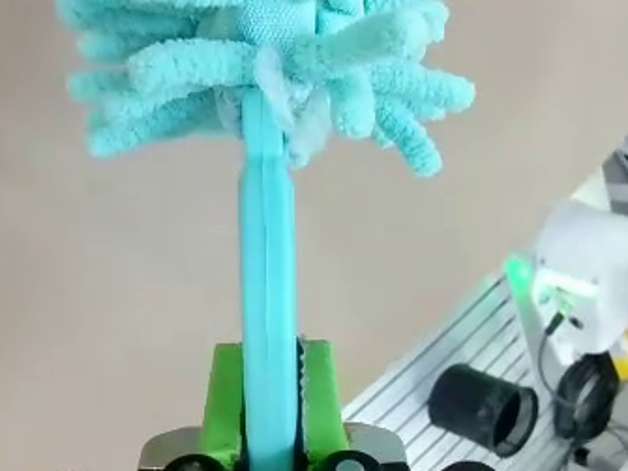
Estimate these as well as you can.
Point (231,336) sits 17 inches from the camera.
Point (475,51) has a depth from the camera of 21 inches.
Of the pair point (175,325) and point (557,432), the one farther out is point (557,432).
